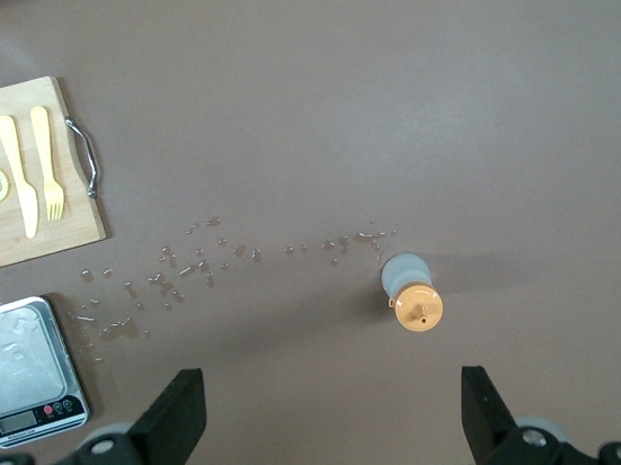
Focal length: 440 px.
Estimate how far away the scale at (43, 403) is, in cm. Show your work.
True size ≈ 20.5 cm
Opposite edges: (9, 304), (46, 436)
Apparent size = √((46 - 9)² + (436 - 304)²) = 137 px
Depth = focal length · true size / apparent size = 440 · 20.5 / 137 = 65.8 cm
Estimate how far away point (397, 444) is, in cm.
66.2
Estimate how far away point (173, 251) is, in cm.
63.8
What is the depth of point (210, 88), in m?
0.618
